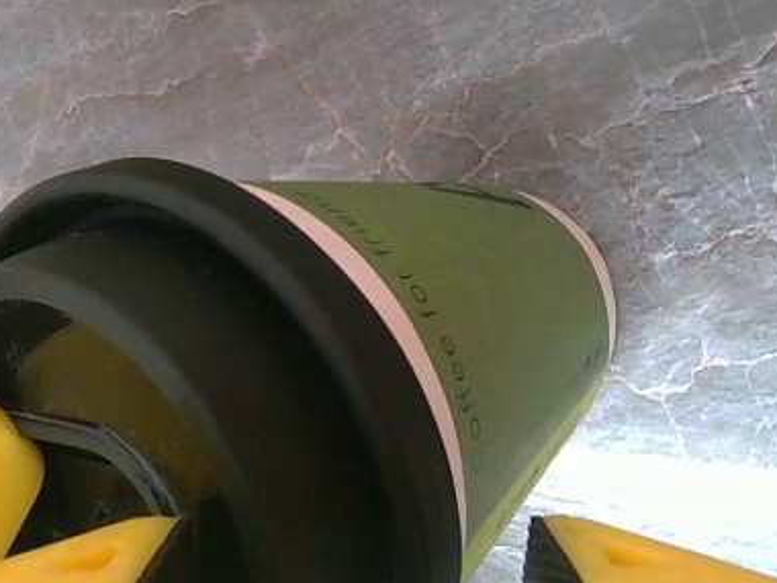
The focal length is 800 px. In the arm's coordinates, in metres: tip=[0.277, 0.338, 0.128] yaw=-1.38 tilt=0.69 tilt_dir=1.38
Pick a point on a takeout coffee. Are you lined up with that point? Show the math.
Takeout coffee: pixel (481, 307)
Spot straight below the gripper: (362, 549)
Gap right in the picture ≈ -0.008 m (as if seen from straight overhead; perspective puts the point's pixel right of the landing spot)
Gap up in the picture ≈ 0.019 m
Picture right, in the arm's axes = (cos(yaw), sin(yaw)) = (cos(-1.38), sin(-1.38)) = (0.190, -0.982)
Picture up, in the arm's axes = (-sin(yaw), cos(yaw)) = (0.982, 0.190)
Move = gap right · picture right + gap up · picture up = -0.008 · (0.190, -0.982) + 0.019 · (0.982, 0.190) = (0.017, 0.011) m
New position = tip + move = (0.277, 0.338) + (0.017, 0.011) = (0.294, 0.349) m
Distance to move = √(0.017² + 0.011²) = 0.02025 m
Lined up (within 0.02 m)? 0.02025 ≥ 0.02, so no
